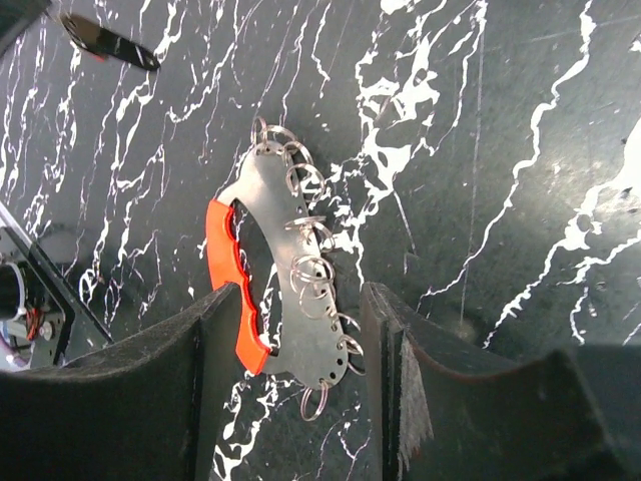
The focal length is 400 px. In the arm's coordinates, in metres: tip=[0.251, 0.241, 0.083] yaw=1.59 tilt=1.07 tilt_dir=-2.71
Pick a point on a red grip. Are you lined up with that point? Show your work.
Red grip: at (223, 256)
Going straight down, the gripper lands at: (378, 281)
Error right in the image ≈ -0.110 m
Error up in the image ≈ 0.015 m
Image right, in the arm's axes = (cos(yaw), sin(yaw)) = (cos(1.59), sin(1.59)) = (-0.019, 1.000)
Image up, in the arm's axes = (-sin(yaw), cos(yaw)) = (-1.000, -0.019)
Move = error right × image right + error up × image up = -0.110 × (-0.019, 1.000) + 0.015 × (-1.000, -0.019) = (-0.013, -0.110) m
Target = tip + move = (0.251, 0.241) + (-0.013, -0.110) = (0.238, 0.131) m
Length of the move = √((-0.013)² + (-0.110)²) = 0.111 m
Lined up (within 0.02 m)? 0.111 ≥ 0.02, so no
